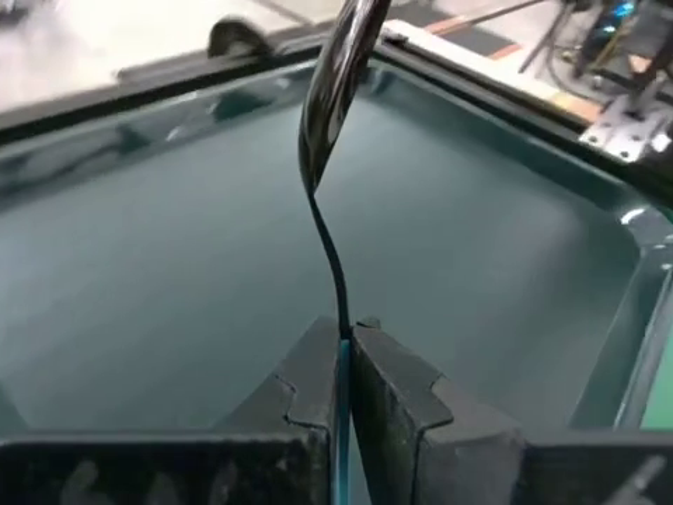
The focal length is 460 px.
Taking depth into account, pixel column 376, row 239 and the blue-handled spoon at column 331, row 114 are 22 cm apart.
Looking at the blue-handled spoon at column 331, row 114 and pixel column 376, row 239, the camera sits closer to the blue-handled spoon at column 331, row 114.
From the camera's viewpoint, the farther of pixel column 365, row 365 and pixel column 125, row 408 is pixel column 125, row 408.
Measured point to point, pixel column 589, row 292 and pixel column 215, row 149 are 29 cm apart.
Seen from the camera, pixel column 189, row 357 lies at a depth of 22 cm.
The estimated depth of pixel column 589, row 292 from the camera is 33 cm.
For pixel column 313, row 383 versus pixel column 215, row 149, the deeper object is pixel column 215, row 149.
